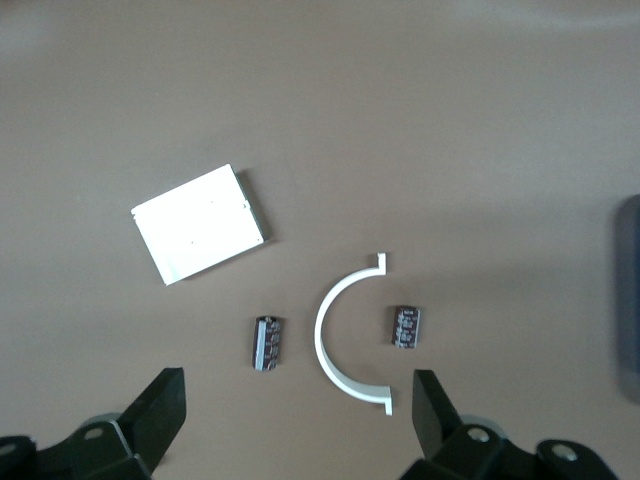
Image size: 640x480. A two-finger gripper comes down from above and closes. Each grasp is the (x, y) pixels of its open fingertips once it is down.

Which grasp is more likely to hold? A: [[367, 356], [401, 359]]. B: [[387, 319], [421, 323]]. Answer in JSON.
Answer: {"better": "B", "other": "misses"}

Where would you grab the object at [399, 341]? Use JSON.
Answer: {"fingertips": [[384, 322], [423, 324]]}

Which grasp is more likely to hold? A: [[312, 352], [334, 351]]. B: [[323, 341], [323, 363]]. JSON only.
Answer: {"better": "A", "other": "too_narrow"}

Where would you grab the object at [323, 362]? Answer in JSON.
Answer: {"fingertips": [[308, 335], [329, 334]]}

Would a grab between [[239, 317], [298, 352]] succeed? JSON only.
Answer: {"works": true}

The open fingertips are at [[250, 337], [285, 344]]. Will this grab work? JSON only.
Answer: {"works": true}

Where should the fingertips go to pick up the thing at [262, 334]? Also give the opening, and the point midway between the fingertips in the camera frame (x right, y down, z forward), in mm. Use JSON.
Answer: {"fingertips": [[248, 338], [287, 342]], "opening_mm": 49, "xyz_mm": [-70, 123, 492]}

